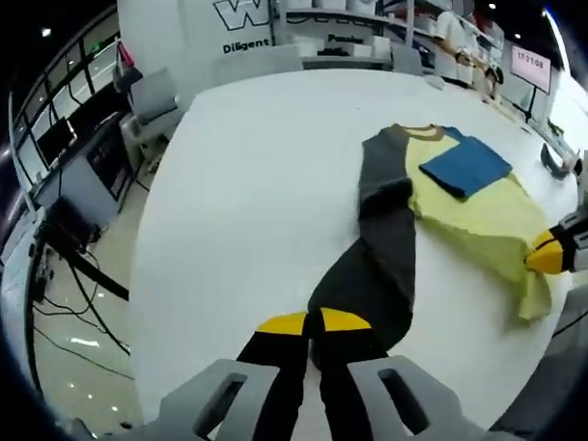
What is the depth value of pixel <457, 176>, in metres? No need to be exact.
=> Approx. 0.24 m
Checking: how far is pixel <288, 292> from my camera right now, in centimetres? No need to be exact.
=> Approx. 18 cm
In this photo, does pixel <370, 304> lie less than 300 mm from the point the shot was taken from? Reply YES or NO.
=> YES
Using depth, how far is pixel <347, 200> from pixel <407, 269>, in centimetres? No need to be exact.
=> Approx. 11 cm
